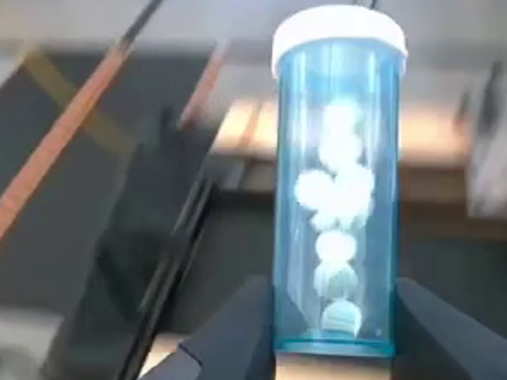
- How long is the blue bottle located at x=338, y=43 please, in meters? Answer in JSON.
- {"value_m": 0.063}
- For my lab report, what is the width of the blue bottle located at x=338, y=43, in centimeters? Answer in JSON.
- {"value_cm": 2.2}
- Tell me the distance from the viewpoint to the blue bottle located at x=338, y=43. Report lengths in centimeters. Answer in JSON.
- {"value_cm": 10.2}
